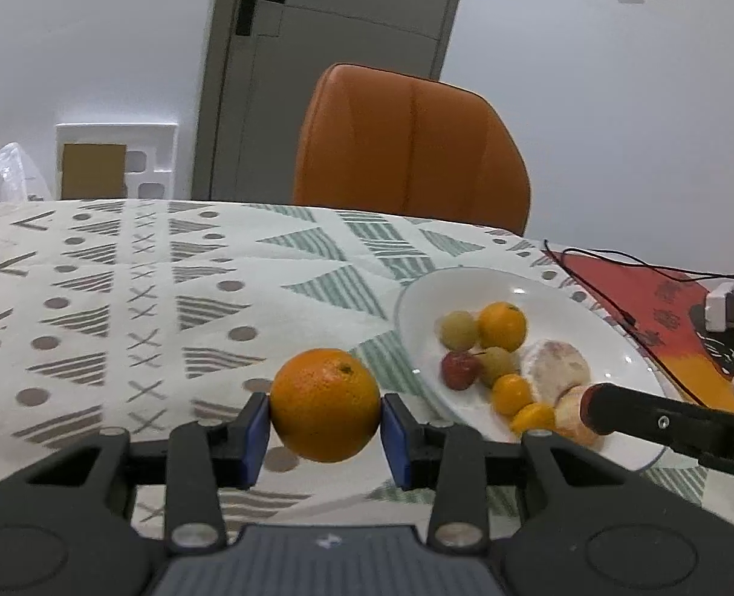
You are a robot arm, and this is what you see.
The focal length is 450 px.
Is the surface at <454, 233> less than 0.3 m away from where the picture was taken?
Answer:
No
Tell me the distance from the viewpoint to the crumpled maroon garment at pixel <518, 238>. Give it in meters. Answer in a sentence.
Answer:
I'd need a view that shows the crumpled maroon garment, and this one doesn't.
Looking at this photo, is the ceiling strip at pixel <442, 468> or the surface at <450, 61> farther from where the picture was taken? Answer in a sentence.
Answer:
I can't answer that: there isn't a ceiling strip in the photo.
Which one is deeper in the image, the surface at <118, 196> or the orange at pixel <325, 405>? Answer in a sentence.
Answer:
The surface at <118, 196> is further away.
Point to a white plate.
Answer:
<546, 315>
Estimate depth: the surface at <194, 5>. Give it in meters. Tell me briefly.
Answer:
Somewhere near 1.186 m.
